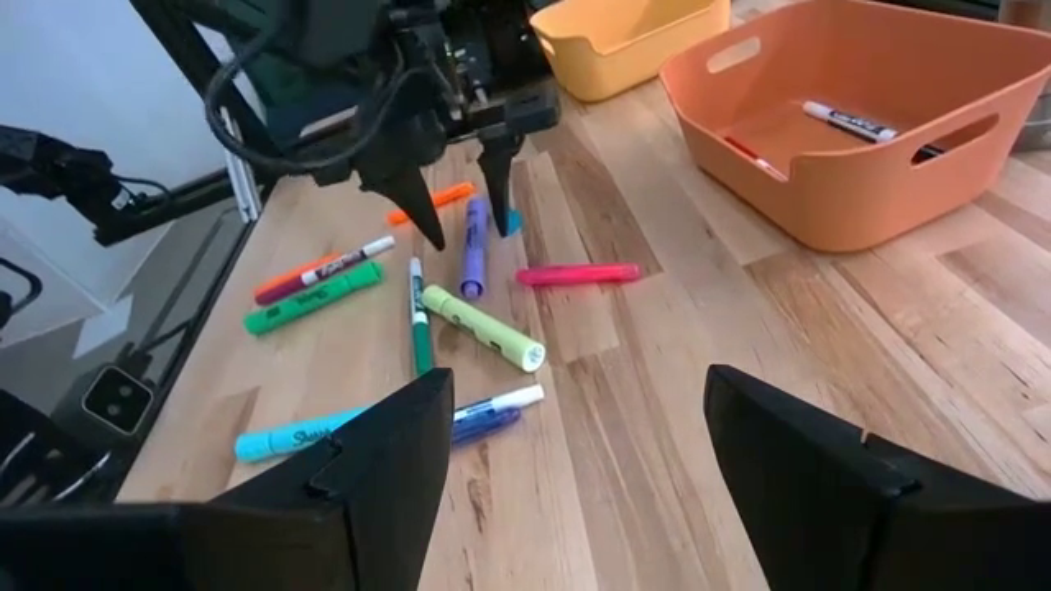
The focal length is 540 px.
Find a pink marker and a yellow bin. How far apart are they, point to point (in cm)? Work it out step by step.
Pink marker: pixel (621, 271), depth ≈ 35.8 cm
Yellow bin: pixel (588, 41), depth ≈ 52.7 cm
Gap across the image ≈ 23.6 cm
Depth gap = 52.7 − 35.8 = 16.9 cm
Distance = √(gap across the image² + depth gap²) = √(23.6² + 16.9²) = 29.0 cm
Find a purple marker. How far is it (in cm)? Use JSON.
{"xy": [472, 286], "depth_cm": 39.2}
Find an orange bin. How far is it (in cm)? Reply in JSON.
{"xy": [940, 74], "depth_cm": 33.5}
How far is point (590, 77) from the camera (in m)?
0.559
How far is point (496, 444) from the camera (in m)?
0.296
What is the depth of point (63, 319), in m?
2.874
